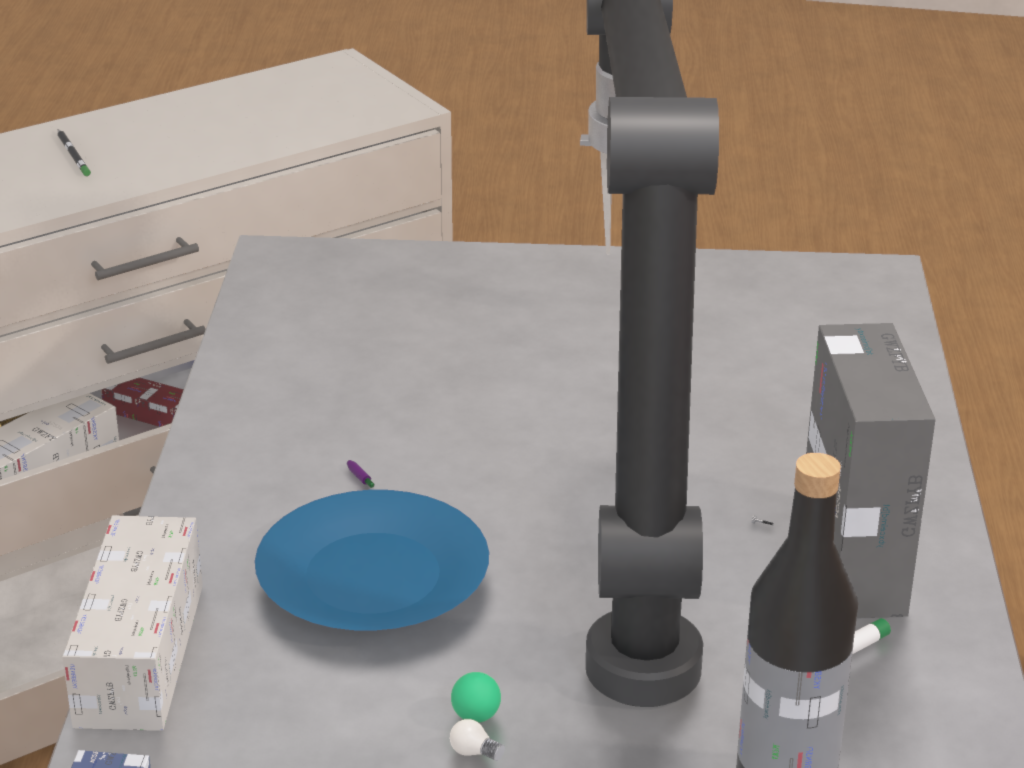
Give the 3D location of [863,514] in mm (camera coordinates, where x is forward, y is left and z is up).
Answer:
(1656, -288, -107)

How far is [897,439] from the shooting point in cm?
161.9

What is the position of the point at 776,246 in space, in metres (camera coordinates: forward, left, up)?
(3.585, -0.470, 0.244)

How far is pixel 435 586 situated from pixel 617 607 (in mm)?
205

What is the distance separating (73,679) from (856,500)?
64.1 cm

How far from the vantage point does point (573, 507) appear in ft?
6.071

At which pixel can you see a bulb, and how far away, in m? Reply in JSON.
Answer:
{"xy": [474, 740], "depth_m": 1.551}

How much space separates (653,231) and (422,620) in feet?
1.326

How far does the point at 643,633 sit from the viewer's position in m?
1.598

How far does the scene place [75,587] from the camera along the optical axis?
269.1 cm

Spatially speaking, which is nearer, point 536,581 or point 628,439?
point 628,439

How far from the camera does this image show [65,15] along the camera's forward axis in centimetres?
449.6

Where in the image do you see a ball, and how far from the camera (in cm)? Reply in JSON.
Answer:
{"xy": [476, 697], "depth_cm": 157.6}

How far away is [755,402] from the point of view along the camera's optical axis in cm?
200.5

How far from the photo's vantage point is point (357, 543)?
1.795m

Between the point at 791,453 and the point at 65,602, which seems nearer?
the point at 791,453

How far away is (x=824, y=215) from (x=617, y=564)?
223.4cm

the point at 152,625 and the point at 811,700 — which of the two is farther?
the point at 152,625

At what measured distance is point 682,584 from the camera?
61.48 inches
